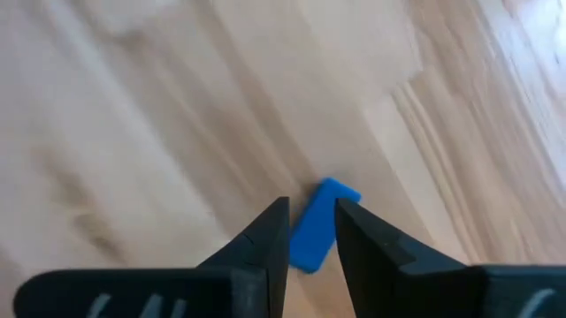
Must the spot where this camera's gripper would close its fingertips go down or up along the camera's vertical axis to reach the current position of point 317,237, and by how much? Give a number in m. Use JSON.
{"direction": "down", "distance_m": 0.018}

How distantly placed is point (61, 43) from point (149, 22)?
0.129 feet

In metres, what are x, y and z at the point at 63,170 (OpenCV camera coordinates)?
(-0.103, 0.005, 0.130)

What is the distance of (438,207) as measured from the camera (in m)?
0.146

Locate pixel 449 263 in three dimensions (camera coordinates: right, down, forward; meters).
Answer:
(0.034, 0.022, 0.060)

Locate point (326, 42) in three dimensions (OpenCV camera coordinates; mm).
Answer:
(18, -54, 132)

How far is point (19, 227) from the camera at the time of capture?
0.131 metres

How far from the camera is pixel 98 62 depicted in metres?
0.126

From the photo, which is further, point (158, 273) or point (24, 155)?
point (24, 155)

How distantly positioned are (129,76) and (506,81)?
181 millimetres

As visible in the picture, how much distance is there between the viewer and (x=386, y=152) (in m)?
0.141

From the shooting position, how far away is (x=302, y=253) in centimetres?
13.4

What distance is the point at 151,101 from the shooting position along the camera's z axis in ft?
0.425

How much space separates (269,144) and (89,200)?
0.088 meters

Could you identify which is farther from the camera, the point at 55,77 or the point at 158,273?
the point at 55,77

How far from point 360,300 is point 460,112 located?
11.0cm

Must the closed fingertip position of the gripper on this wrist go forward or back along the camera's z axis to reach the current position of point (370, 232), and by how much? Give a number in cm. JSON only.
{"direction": "back", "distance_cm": 3.4}

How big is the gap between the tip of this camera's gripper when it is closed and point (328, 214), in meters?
0.027

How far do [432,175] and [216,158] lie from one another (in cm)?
10.8

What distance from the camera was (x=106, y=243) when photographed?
0.135 metres

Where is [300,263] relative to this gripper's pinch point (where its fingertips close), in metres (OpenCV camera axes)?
(-0.005, 0.030, 0.025)

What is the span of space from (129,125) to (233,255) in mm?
98

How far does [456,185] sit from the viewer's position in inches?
5.74

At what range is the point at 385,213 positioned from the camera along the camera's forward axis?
14.5cm

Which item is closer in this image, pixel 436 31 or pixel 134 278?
pixel 134 278
